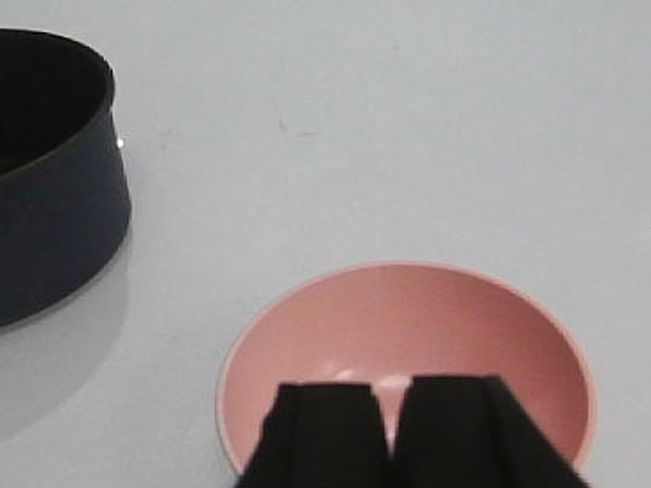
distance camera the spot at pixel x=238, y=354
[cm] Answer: 33.5
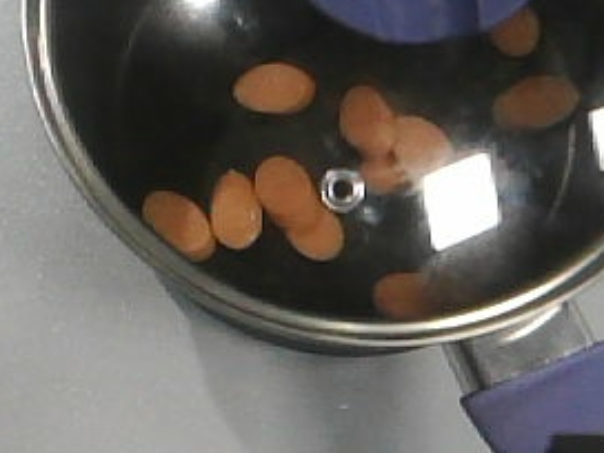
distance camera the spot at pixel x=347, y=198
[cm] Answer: 33.6
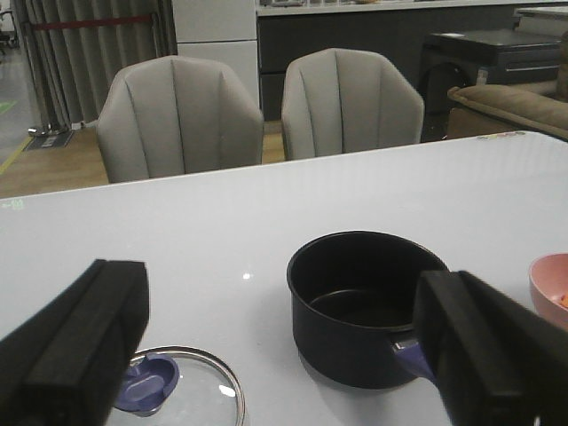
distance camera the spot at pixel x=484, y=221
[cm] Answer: 71.7
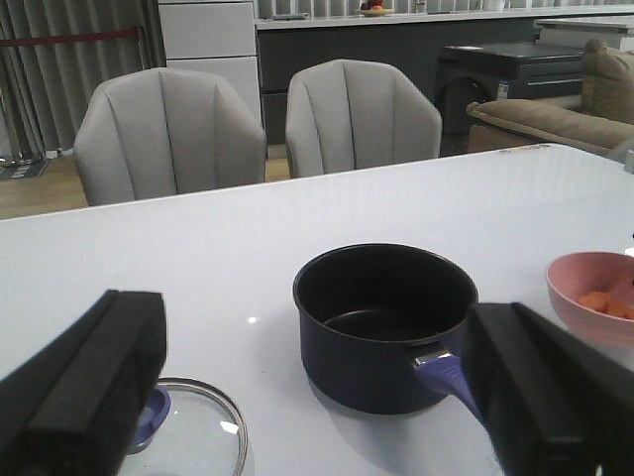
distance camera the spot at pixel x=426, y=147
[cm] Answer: 142.4
